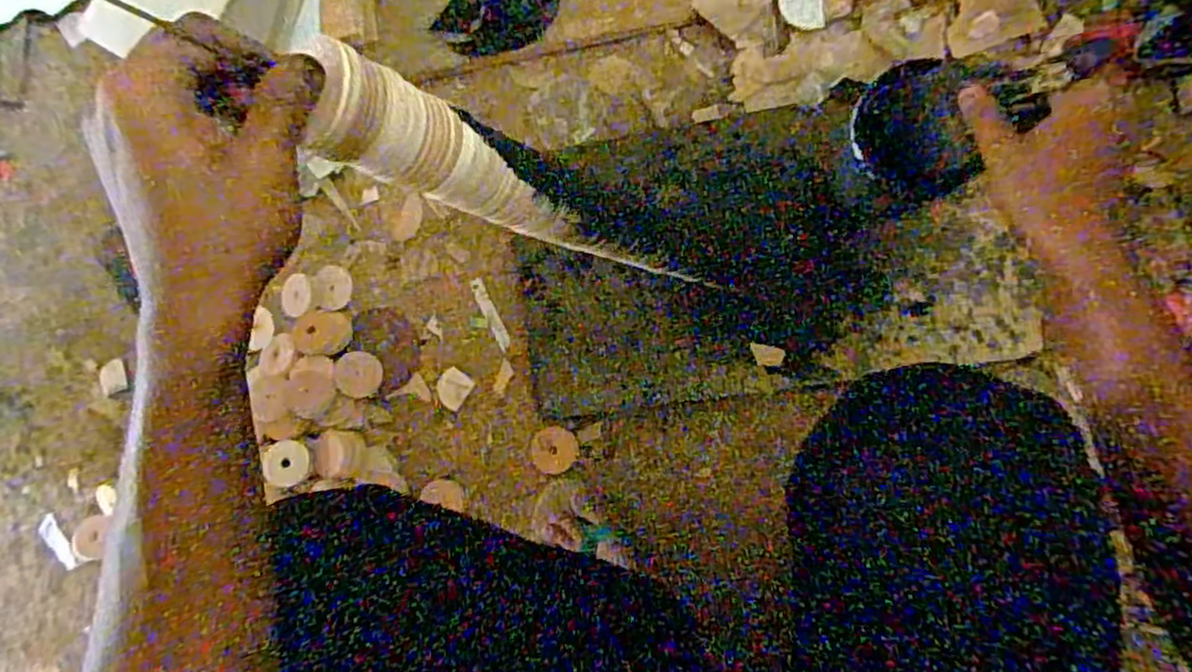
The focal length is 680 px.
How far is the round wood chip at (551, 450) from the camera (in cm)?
74.5
